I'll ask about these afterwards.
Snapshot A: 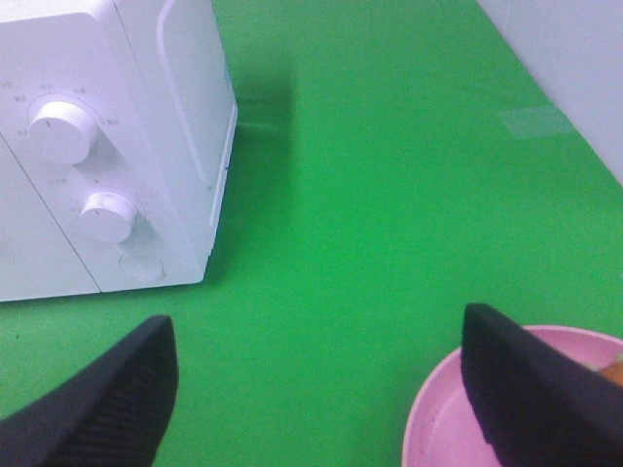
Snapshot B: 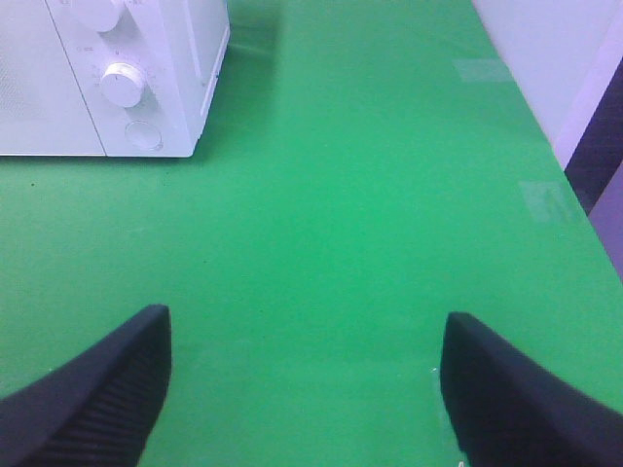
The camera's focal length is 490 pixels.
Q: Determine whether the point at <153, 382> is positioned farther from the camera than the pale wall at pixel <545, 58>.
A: no
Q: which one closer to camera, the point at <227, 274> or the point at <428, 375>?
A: the point at <428, 375>
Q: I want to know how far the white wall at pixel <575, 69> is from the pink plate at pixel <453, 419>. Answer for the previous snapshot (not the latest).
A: 16.3 inches
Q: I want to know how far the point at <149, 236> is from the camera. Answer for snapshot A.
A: 15.0 inches
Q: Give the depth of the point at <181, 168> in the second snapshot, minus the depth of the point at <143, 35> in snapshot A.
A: 7.9 inches
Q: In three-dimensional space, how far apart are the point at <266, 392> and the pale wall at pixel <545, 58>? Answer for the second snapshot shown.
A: 19.2 inches
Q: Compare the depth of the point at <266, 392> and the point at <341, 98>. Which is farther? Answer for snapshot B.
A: the point at <341, 98>
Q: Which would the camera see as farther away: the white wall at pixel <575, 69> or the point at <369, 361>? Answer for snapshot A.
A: the white wall at pixel <575, 69>
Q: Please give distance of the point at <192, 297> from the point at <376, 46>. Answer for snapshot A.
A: 19.1 inches
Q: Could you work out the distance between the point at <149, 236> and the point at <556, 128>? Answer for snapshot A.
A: 18.1 inches
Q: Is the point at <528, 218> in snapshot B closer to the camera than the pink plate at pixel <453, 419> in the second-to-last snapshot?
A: no
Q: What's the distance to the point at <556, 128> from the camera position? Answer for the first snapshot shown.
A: 22.1 inches
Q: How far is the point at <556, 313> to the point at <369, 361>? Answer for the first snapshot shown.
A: 6.1 inches
